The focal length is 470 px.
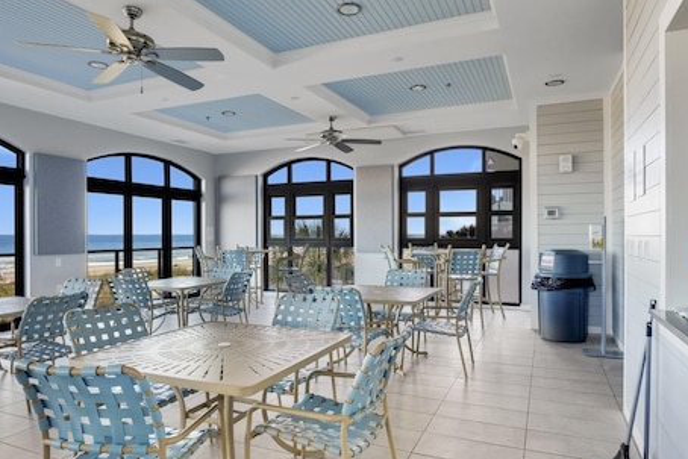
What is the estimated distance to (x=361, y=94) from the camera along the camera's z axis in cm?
664

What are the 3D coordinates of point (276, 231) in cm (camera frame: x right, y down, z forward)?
(-150, 4, 1038)

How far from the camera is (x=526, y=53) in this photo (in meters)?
4.62

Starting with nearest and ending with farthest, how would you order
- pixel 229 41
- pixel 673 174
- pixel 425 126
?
pixel 673 174
pixel 229 41
pixel 425 126

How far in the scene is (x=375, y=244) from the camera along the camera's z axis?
9104 millimetres

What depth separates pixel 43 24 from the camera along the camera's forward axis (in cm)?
434

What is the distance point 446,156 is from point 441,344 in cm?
430

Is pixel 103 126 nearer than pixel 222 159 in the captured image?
Yes

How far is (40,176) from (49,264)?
1302 mm

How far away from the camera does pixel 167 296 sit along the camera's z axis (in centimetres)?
857

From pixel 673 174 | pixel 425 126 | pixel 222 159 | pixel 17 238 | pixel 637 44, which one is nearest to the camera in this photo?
pixel 673 174

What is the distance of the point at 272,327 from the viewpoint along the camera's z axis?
293cm

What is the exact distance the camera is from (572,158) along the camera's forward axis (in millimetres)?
5971

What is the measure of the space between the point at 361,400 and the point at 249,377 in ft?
1.60

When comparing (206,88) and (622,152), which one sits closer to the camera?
(622,152)

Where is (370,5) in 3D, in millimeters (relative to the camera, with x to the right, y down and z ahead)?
(221, -1890, 3994)

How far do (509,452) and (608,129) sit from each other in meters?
4.46

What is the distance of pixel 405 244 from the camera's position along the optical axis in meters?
9.08

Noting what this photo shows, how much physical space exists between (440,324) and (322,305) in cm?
180

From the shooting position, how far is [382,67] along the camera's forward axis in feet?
16.6

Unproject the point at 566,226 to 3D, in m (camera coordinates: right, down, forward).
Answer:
(2.86, -0.04, 6.08)

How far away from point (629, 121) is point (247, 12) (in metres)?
3.15
